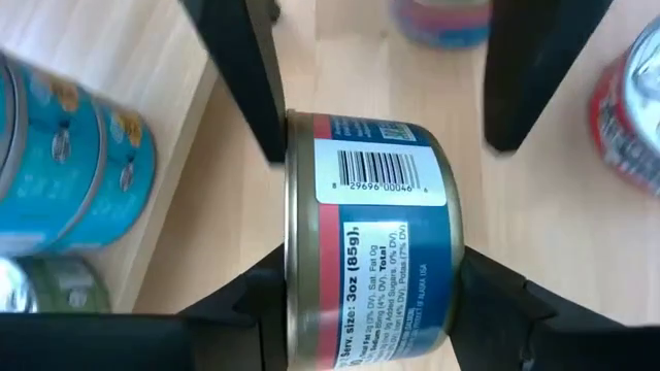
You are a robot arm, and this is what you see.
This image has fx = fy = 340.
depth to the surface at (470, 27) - 0.18 meters
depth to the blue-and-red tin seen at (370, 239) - 0.07 meters
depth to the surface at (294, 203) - 0.07 meters
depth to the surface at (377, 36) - 0.20 meters
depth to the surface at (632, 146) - 0.14 meters
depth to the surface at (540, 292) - 0.07 meters
